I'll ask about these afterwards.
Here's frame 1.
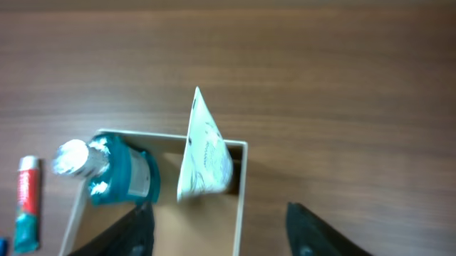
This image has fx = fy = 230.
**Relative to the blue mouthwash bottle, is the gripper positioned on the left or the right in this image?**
right

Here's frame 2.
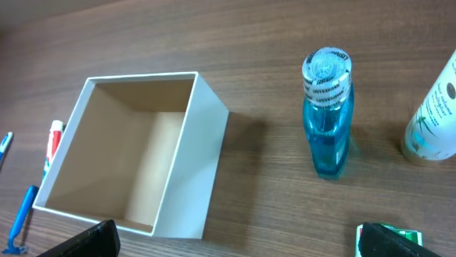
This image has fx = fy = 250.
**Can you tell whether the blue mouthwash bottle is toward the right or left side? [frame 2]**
right

